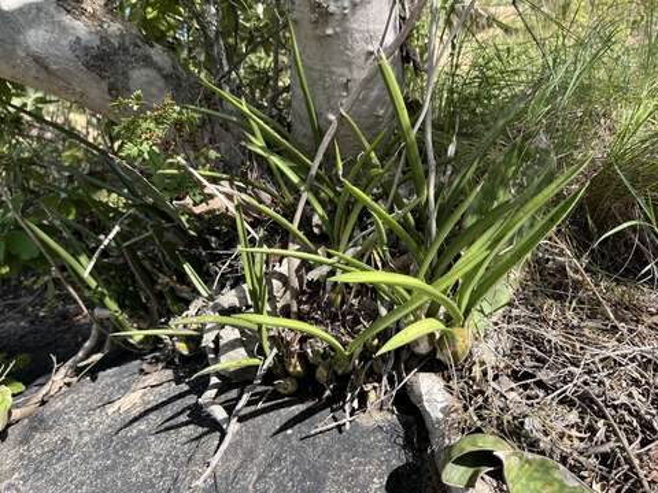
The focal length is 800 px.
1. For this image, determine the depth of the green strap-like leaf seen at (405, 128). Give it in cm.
About 116.9 cm from the camera.
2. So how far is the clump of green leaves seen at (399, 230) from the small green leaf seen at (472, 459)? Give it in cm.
About 32.5 cm.
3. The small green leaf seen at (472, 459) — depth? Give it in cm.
The camera is 102.9 cm from the small green leaf seen at (472, 459).
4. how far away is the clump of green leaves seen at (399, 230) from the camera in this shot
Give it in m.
That's 1.134 m.
